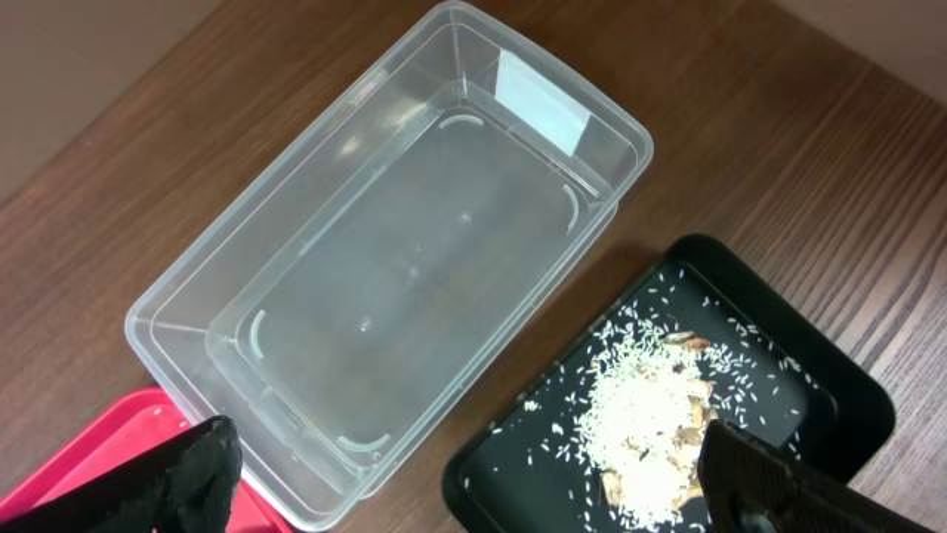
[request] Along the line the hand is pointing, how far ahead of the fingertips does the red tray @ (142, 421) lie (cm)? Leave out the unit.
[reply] 22.0
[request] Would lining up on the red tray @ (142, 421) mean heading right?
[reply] Nope
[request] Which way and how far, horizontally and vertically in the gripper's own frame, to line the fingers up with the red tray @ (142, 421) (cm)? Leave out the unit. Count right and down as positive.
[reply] -26.2, 20.0
